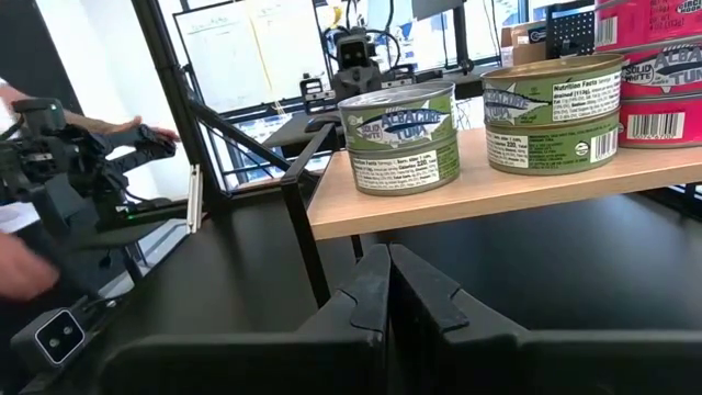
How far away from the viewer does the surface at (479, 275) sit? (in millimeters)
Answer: About 382mm.
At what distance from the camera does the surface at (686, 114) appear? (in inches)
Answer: 8.6in.
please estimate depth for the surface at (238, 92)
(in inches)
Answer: It's about 112.4in away.
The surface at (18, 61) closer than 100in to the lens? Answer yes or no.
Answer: Yes.
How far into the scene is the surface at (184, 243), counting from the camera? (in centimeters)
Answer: Approximately 63.0cm.
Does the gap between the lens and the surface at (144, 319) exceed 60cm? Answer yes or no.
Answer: No.
